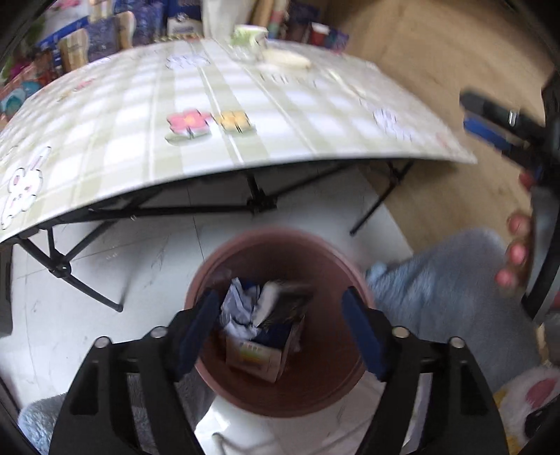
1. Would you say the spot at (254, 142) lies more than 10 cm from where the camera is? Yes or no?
yes
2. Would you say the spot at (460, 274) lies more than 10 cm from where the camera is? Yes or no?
yes
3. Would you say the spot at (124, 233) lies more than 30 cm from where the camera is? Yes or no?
yes
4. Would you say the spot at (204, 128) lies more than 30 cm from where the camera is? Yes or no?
no
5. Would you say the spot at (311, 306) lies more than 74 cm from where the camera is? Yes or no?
no
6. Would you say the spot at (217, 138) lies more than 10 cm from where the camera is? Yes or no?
yes
